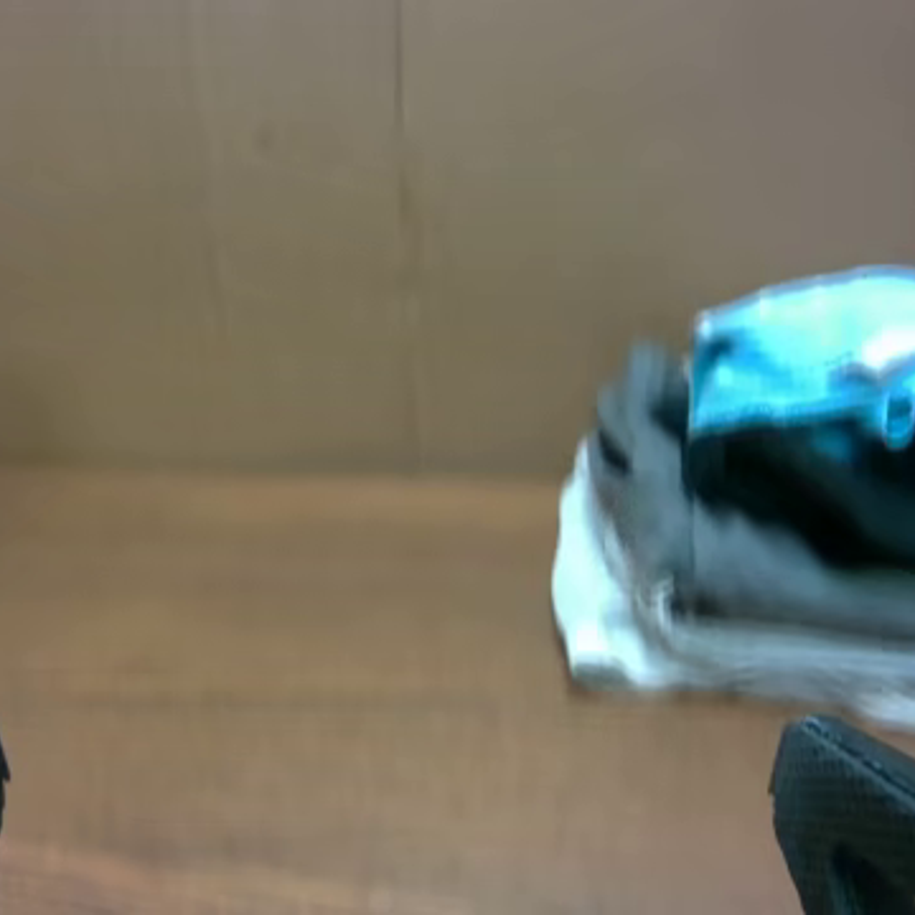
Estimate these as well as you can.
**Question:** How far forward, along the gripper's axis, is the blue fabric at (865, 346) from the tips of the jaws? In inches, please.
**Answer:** approx. 11.9 in

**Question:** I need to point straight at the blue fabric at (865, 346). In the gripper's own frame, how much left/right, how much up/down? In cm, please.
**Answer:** 22.4 cm right, 4.3 cm down

